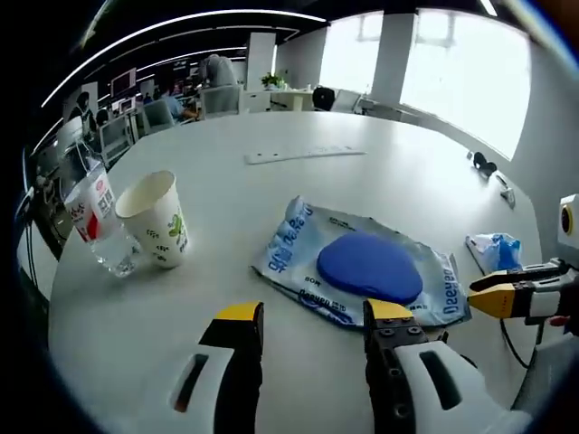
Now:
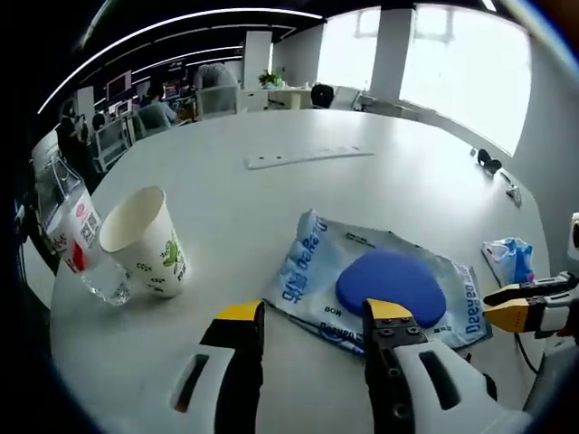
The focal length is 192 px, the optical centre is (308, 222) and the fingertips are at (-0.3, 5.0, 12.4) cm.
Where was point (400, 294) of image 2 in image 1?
[376, 273]
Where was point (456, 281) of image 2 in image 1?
[434, 266]
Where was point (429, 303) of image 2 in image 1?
[404, 283]
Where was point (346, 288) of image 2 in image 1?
[327, 264]
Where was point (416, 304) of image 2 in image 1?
[391, 283]
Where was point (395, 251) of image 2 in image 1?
[374, 235]
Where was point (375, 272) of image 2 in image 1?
[354, 252]
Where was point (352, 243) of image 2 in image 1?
[334, 226]
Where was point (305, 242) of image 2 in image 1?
[292, 222]
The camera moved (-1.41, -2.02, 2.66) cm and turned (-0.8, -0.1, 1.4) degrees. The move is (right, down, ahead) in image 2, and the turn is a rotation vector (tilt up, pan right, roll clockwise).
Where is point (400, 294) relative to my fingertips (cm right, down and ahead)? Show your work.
In image 1: (376, 273)
Lens distortion: too large to triangulate
Estimated depth ≈ 14.6 cm
Right of the camera ≈ 8.1 cm
Down from the camera ≈ 6.3 cm
Offset = (right, down, depth) - fingertips = (8.1, 6.3, 14.6) - (-0.3, 5.0, 12.4) = (8.4, 1.3, 2.2) cm
Between the fingers? no
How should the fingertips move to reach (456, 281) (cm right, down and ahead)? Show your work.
In image 1: (434, 266)
Lens distortion: too large to triangulate
Estimated depth ≈ 15.6 cm
Right of the camera ≈ 16.2 cm
Down from the camera ≈ 6.5 cm
Offset = (right, down, depth) - fingertips = (16.2, 6.5, 15.6) - (-0.3, 5.0, 12.4) = (16.5, 1.5, 3.2) cm
Between the fingers? no
